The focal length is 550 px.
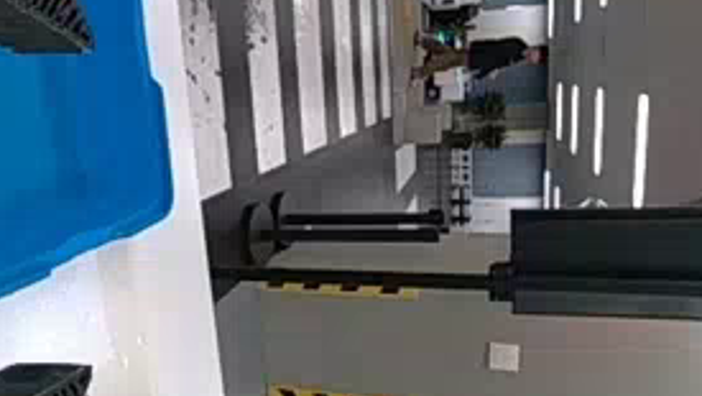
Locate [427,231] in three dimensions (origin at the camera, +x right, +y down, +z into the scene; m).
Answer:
(0.337, 0.152, 2.561)

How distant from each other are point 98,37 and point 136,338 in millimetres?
303

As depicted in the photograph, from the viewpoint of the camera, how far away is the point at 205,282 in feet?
2.274

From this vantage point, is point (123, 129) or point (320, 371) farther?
point (320, 371)

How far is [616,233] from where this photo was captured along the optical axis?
168.2 centimetres

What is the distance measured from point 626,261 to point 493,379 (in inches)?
43.85

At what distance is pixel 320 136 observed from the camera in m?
3.822

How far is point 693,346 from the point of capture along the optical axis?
2.340m

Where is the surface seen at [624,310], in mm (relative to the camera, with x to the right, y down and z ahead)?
(817, 341, 1753)

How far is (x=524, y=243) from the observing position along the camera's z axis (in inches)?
68.10

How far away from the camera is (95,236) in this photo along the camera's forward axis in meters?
0.400

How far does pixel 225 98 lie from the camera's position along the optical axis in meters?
2.430

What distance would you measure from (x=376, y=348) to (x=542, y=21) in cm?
1069.0

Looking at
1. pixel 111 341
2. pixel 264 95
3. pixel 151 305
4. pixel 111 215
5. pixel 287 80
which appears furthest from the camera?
pixel 287 80

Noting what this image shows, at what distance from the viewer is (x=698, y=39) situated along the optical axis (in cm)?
462.5

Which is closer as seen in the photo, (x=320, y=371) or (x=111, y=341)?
(x=111, y=341)

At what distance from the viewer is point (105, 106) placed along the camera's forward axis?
1.510ft

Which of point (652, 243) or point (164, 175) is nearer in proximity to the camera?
point (164, 175)

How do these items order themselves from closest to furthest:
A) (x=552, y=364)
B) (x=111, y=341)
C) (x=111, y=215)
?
(x=111, y=215)
(x=111, y=341)
(x=552, y=364)

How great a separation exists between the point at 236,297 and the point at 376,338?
69.6 cm

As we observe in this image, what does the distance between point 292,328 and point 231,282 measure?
0.466 metres

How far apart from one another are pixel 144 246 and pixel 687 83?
17.337 feet

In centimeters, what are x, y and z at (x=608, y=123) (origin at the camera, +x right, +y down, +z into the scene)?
(327.1, -94.7, 747.3)
